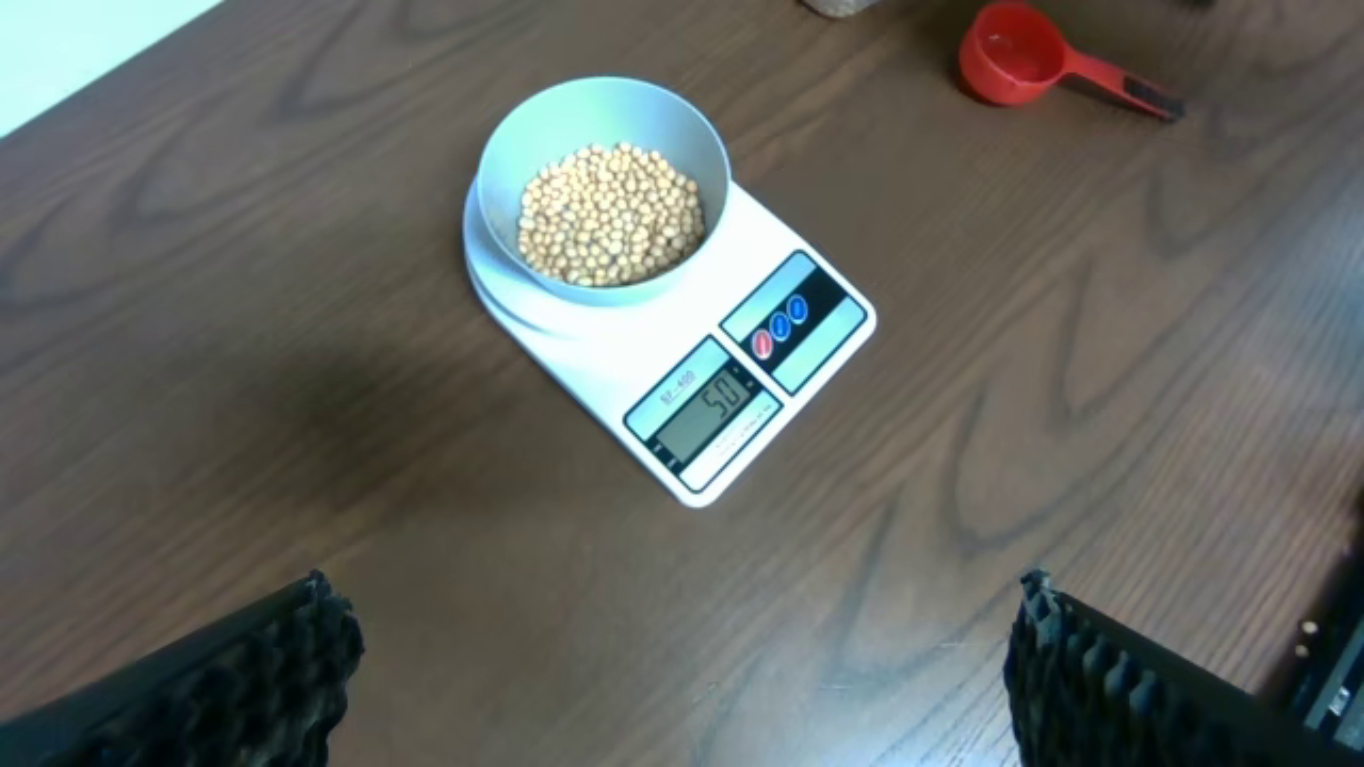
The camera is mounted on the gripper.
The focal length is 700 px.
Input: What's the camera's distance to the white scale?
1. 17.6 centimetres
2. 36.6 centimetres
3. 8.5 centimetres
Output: 2.
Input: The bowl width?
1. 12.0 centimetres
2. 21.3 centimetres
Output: 1.
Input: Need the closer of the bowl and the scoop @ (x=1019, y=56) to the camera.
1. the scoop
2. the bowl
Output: 2.
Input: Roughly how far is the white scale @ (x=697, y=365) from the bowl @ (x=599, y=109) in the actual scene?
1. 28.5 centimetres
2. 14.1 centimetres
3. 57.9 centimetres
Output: 2.
